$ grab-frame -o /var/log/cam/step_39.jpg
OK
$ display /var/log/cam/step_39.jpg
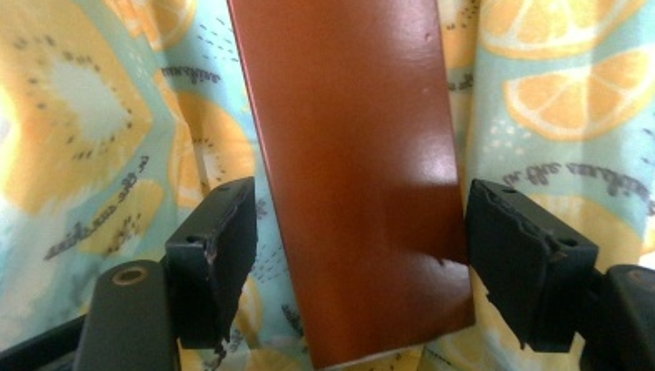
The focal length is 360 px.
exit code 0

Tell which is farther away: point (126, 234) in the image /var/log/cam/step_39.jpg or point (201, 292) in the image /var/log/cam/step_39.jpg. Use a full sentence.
Given point (126, 234) in the image /var/log/cam/step_39.jpg and point (201, 292) in the image /var/log/cam/step_39.jpg, the farther one from the lens is point (126, 234) in the image /var/log/cam/step_39.jpg.

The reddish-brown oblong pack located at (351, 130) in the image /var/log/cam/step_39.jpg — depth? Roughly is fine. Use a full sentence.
Seen from the camera, the reddish-brown oblong pack located at (351, 130) in the image /var/log/cam/step_39.jpg lies at a depth of 78 millimeters.

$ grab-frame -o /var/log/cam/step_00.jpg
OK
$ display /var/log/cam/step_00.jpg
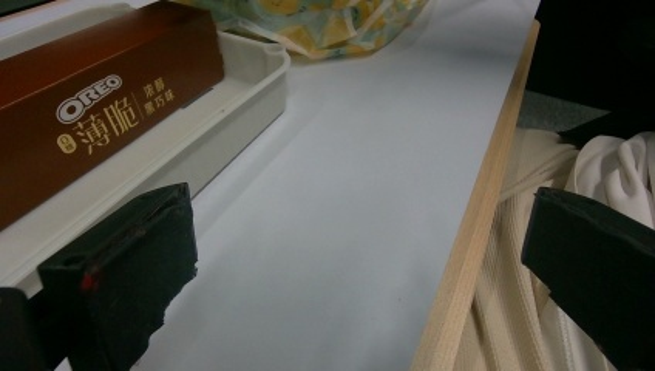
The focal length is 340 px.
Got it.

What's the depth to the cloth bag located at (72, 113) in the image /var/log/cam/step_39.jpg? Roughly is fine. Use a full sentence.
The cloth bag located at (72, 113) in the image /var/log/cam/step_39.jpg appears at a camera distance of 60 millimeters.

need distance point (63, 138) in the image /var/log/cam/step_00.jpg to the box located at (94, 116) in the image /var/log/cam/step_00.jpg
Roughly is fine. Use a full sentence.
The vector from point (63, 138) in the image /var/log/cam/step_00.jpg to the box located at (94, 116) in the image /var/log/cam/step_00.jpg has a length of 21 millimeters.

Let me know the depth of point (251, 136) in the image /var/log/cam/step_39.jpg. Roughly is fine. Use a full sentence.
The estimated depth of point (251, 136) in the image /var/log/cam/step_39.jpg from the camera is 132 millimeters.

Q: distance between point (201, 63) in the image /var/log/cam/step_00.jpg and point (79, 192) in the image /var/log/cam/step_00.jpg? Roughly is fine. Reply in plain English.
Straight-line distance, point (201, 63) in the image /var/log/cam/step_00.jpg to point (79, 192) in the image /var/log/cam/step_00.jpg: 123 millimeters.

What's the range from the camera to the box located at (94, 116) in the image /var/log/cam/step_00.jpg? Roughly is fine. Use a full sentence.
Judging by eye, the box located at (94, 116) in the image /var/log/cam/step_00.jpg is 198 millimeters from the camera.

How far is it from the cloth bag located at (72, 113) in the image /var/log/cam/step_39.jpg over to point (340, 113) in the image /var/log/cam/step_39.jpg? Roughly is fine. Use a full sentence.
Between the cloth bag located at (72, 113) in the image /var/log/cam/step_39.jpg and point (340, 113) in the image /var/log/cam/step_39.jpg, the distance is 49 millimeters.

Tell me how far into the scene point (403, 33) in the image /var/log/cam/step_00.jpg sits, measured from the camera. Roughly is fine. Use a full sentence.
Point (403, 33) in the image /var/log/cam/step_00.jpg appears at a camera distance of 363 millimeters.

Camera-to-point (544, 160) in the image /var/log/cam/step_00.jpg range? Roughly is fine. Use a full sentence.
In camera coordinates, point (544, 160) in the image /var/log/cam/step_00.jpg has a depth of 290 millimeters.

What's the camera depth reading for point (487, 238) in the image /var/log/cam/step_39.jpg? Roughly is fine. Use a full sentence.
In camera coordinates, point (487, 238) in the image /var/log/cam/step_39.jpg has a depth of 80 millimeters.

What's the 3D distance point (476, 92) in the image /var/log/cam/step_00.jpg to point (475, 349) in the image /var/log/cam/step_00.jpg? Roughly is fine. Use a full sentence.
Point (476, 92) in the image /var/log/cam/step_00.jpg and point (475, 349) in the image /var/log/cam/step_00.jpg are 206 millimeters apart.

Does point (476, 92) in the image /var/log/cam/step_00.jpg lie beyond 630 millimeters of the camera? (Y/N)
N

